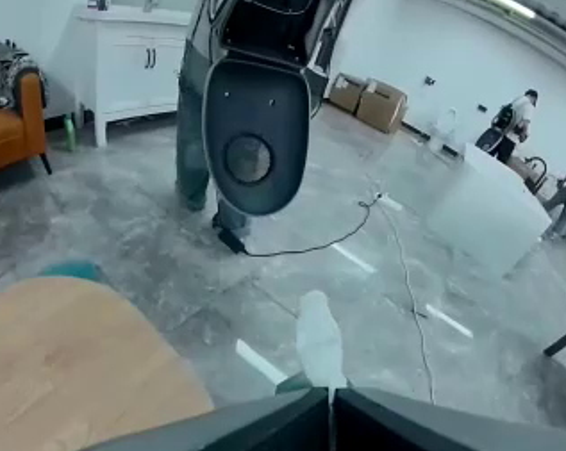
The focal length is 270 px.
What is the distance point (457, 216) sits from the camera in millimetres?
1685

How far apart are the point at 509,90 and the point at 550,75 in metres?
0.798

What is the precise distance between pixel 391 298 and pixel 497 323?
761 millimetres

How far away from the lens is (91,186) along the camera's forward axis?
129.7 centimetres

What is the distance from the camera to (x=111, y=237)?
1079 millimetres

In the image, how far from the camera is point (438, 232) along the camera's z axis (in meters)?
1.818

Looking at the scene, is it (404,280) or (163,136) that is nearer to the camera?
(404,280)

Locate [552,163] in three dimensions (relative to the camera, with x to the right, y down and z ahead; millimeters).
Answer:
(4784, -1297, 3421)

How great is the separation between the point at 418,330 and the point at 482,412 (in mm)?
468

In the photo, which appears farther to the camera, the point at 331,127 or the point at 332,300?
the point at 331,127

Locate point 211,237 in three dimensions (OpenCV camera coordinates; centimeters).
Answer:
(-32.5, 5.4, 122.8)

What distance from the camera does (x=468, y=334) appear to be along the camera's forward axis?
43.49 inches

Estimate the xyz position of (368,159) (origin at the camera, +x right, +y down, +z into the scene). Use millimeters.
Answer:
(862, -694, 2655)

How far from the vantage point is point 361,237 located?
1519 millimetres

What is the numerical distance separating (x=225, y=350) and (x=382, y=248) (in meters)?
1.057

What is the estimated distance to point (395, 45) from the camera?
4.429m

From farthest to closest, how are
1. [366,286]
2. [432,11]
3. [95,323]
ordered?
1. [432,11]
2. [366,286]
3. [95,323]

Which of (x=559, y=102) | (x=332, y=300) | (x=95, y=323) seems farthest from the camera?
(x=559, y=102)

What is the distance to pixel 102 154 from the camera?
154.4 cm

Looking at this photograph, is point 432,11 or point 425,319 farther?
point 432,11

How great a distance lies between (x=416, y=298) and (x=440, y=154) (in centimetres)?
393.7

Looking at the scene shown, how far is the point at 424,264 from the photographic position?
1.473m

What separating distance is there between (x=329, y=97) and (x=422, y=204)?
286.7 cm
